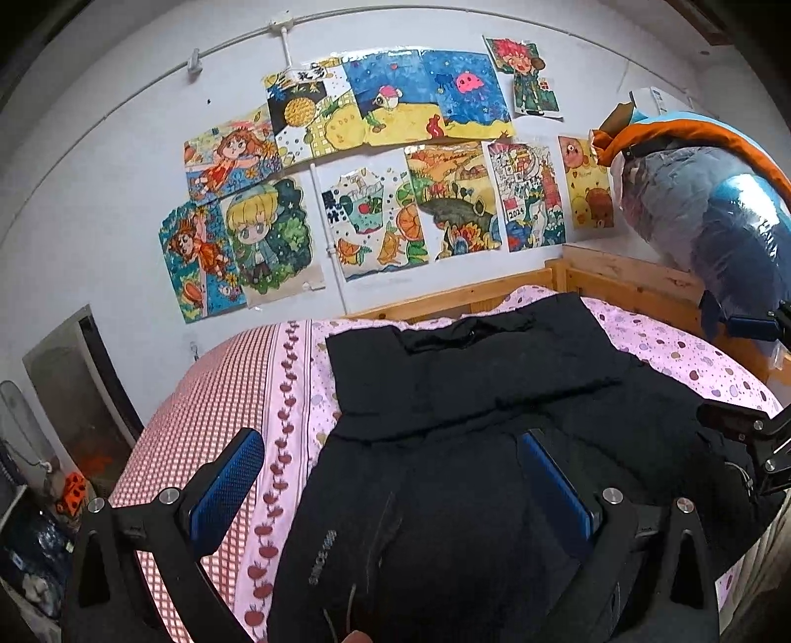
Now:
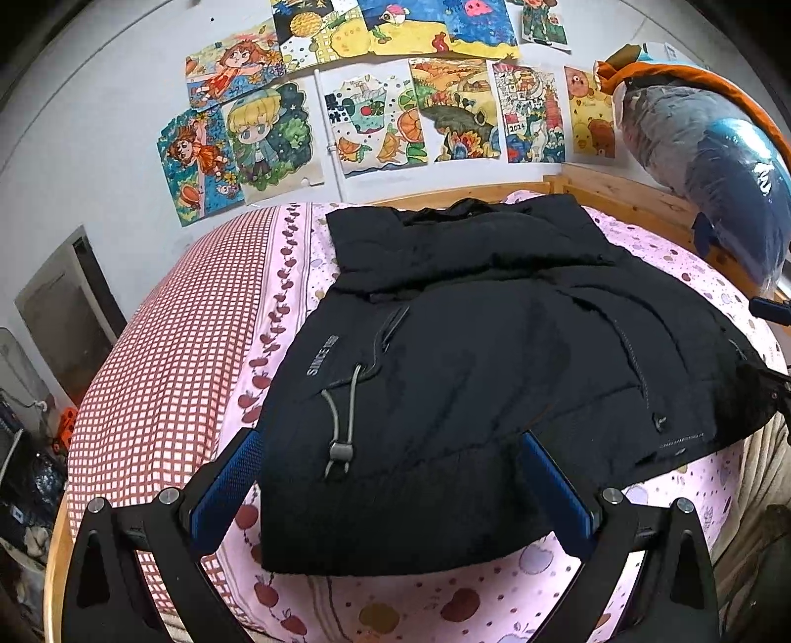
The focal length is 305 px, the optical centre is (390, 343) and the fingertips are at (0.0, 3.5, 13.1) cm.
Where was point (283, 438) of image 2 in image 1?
[290, 639]
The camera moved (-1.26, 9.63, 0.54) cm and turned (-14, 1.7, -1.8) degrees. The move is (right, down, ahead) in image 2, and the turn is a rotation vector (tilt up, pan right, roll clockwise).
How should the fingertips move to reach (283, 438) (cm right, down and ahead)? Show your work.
Match in image 1: (290, 639)
Lens distortion: too large to triangulate
Depth ≈ 13.7 cm
Right of the camera ≈ -5.2 cm
Down from the camera ≈ 4.6 cm
Offset = (right, down, depth) − fingertips = (-5.2, 4.6, 13.7) − (0.0, 3.5, 13.1) = (-5.2, 1.1, 0.6) cm
Is that point where the fingertips would close? no
